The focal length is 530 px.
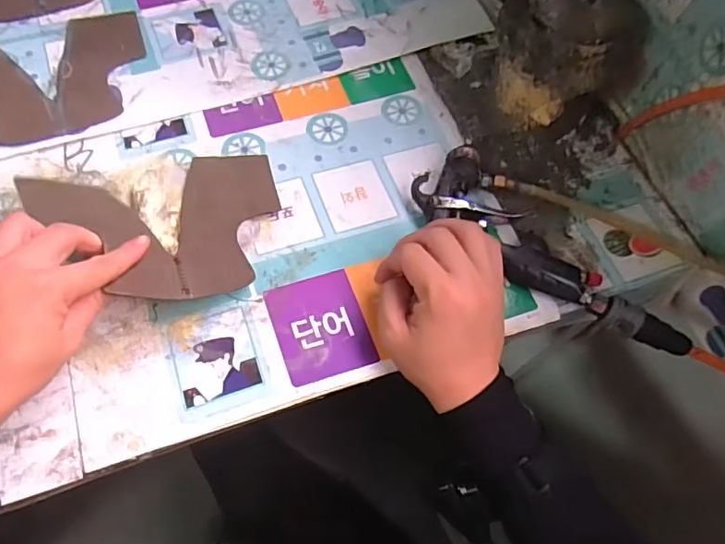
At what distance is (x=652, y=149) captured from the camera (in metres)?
0.514

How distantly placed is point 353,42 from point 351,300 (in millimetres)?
297

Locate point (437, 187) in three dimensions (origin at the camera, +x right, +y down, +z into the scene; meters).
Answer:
(0.065, -0.074, 0.472)

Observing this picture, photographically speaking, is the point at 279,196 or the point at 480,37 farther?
the point at 480,37

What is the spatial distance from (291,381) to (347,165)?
21.5 centimetres

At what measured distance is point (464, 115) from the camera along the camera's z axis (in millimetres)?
528

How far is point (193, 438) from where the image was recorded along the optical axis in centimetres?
36.8

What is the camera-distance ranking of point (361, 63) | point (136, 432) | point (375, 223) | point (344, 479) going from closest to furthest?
point (136, 432) < point (375, 223) < point (361, 63) < point (344, 479)

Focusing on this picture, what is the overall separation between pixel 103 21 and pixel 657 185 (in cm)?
58.4

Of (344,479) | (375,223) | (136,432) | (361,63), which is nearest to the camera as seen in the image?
(136,432)

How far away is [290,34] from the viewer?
1.854 ft

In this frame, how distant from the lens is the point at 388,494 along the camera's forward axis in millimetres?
646

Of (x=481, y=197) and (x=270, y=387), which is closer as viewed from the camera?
(x=270, y=387)

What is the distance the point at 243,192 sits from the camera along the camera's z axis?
0.456 meters

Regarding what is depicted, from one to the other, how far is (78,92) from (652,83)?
1.768 ft

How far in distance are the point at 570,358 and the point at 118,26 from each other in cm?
68.0

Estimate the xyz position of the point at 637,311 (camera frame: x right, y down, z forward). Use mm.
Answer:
(216, 32, 426)

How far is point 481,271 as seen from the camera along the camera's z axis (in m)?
0.388

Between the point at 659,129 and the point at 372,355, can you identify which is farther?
the point at 659,129

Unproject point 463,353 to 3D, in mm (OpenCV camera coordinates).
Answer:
(69, 57, 368)

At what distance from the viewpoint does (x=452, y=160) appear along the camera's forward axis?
1.570 feet

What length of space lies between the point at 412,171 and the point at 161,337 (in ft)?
0.878

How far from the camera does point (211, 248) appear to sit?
1.378ft
